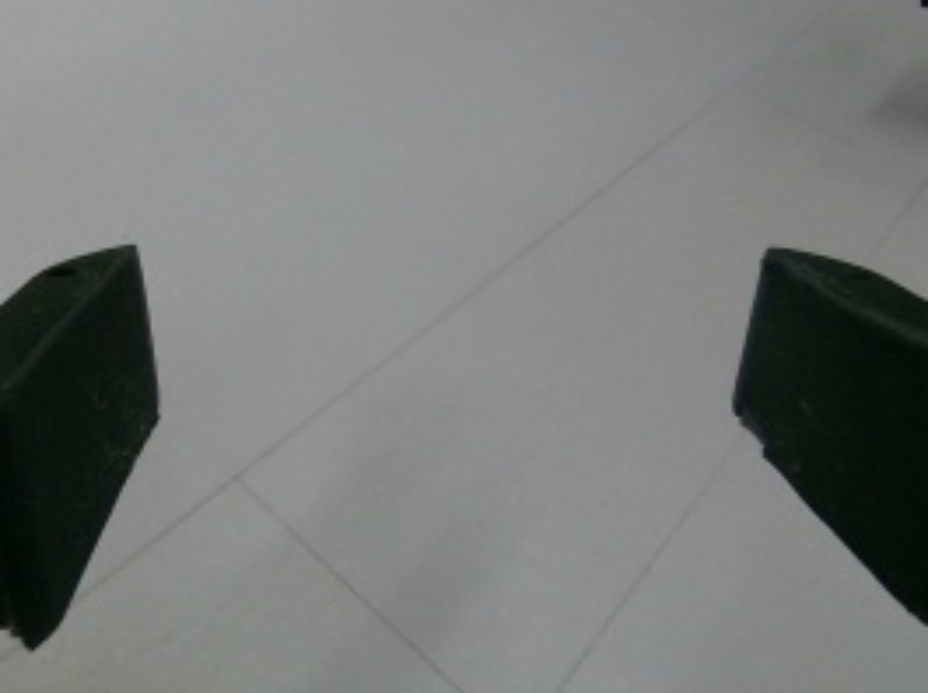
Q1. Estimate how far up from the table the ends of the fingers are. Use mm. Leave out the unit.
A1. 95

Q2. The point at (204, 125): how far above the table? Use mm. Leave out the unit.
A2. 0

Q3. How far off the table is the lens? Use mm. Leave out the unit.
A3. 174

